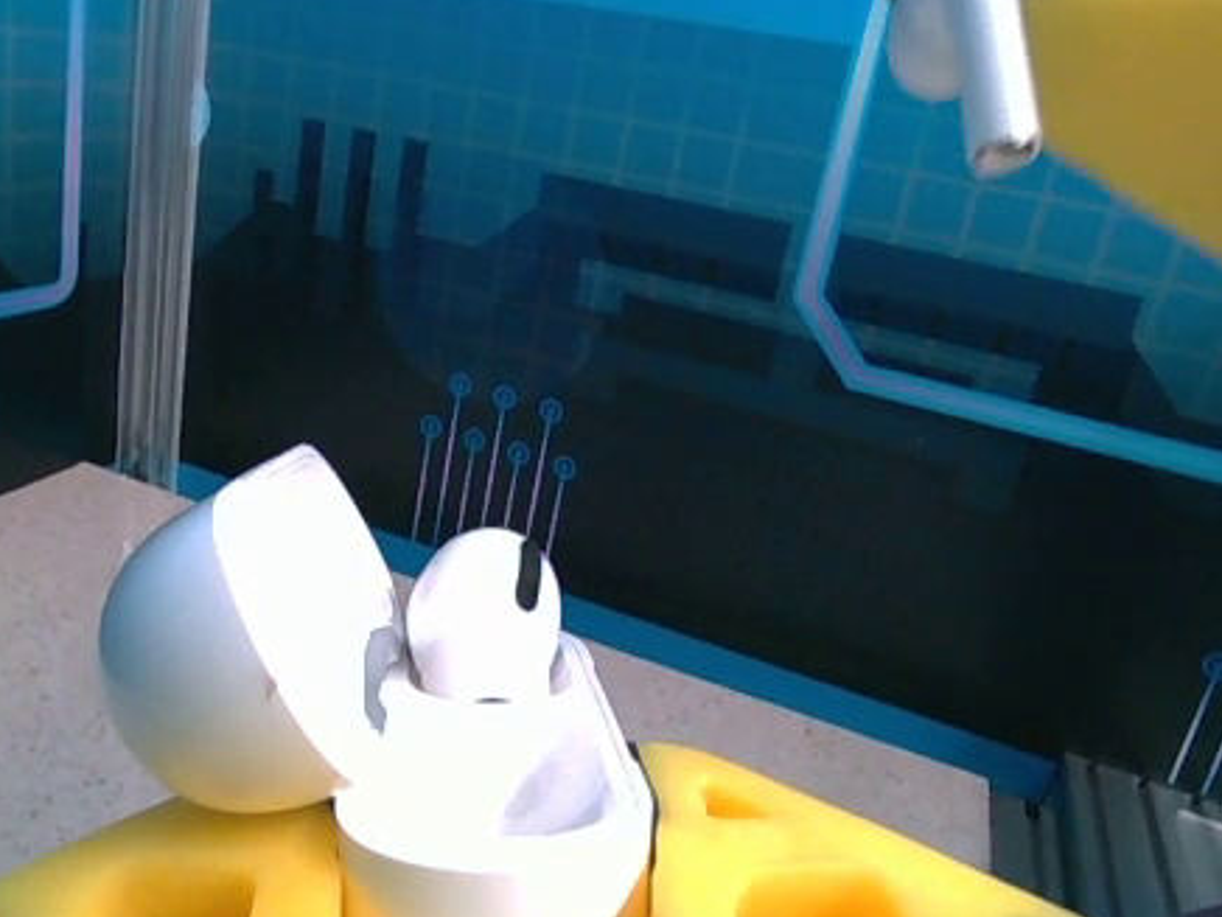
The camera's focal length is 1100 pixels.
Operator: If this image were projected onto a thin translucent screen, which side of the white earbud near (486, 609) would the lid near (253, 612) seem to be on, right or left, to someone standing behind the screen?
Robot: right
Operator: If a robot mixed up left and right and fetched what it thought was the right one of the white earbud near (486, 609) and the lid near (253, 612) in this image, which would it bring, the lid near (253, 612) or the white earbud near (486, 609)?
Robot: the lid
